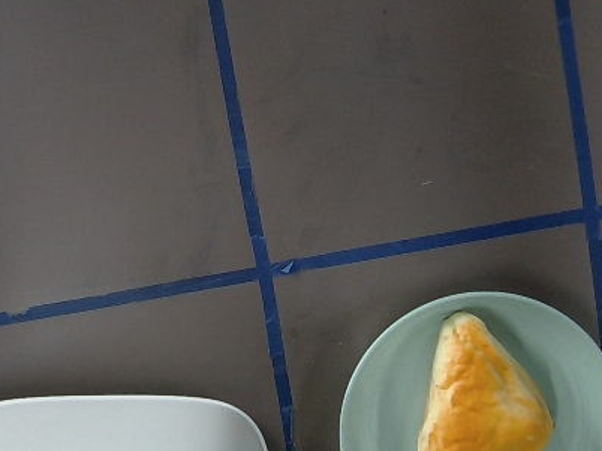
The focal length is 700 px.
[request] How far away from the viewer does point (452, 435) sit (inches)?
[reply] 19 in
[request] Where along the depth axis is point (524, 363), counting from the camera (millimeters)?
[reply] 521 mm
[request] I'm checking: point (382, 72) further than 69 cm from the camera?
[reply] no
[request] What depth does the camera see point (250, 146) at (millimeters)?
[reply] 502 mm
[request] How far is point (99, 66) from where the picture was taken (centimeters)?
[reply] 49 cm
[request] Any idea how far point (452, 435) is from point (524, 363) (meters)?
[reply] 0.09 m
